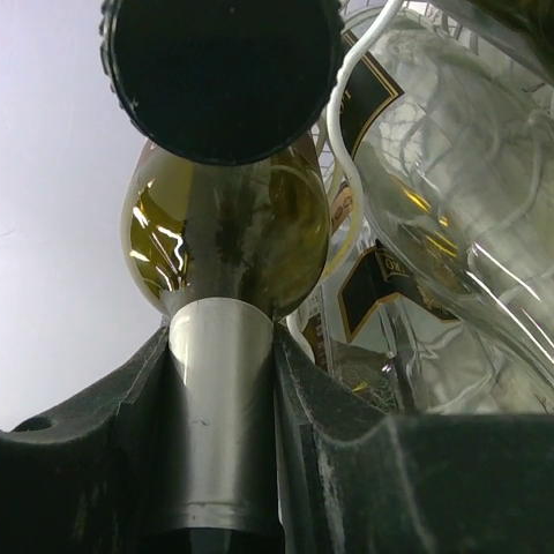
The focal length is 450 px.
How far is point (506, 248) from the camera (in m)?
0.16
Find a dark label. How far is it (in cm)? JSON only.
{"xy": [371, 91], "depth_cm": 19.8}
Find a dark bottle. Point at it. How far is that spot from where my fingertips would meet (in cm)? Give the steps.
Where the fingertips would meet: at (227, 339), depth ≈ 14.9 cm
Dark bottle: at (222, 80), depth ≈ 8.3 cm
Forward = object depth − fingertip depth = 8.3 − 14.9 = -6.6 cm
Right of the fingertips ≈ 0.2 cm
Down from the fingertips ≈ -5.6 cm
Total distance = √(forward² + right² + down²) = √((-6.6)² + 0.2² + (-5.6)²) = 8.7 cm
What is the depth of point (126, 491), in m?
0.08
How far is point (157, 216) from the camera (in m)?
0.13
